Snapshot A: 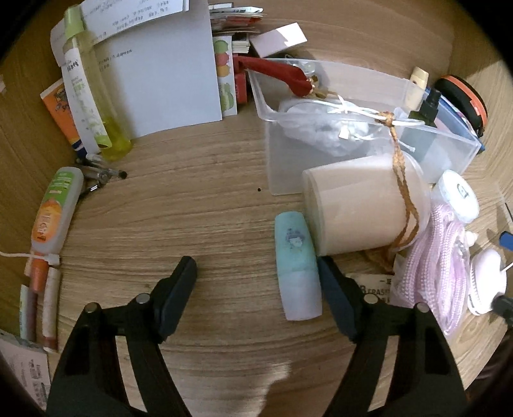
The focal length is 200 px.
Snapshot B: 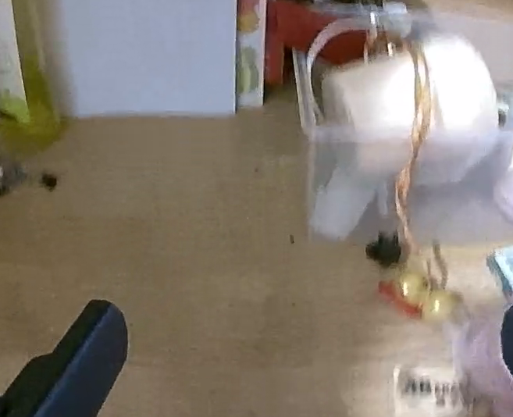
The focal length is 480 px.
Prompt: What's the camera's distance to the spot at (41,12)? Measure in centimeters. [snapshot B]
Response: 28

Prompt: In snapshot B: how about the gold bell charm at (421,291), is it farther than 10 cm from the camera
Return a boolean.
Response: True

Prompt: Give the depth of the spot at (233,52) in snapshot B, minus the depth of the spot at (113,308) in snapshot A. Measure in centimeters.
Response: 25

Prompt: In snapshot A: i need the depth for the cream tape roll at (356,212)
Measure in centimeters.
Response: 9

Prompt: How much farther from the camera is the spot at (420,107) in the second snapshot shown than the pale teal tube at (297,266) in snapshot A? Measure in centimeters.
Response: 8

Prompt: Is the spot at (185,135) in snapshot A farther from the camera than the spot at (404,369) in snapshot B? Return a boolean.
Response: True

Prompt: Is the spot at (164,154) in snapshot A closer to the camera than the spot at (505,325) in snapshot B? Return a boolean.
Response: False

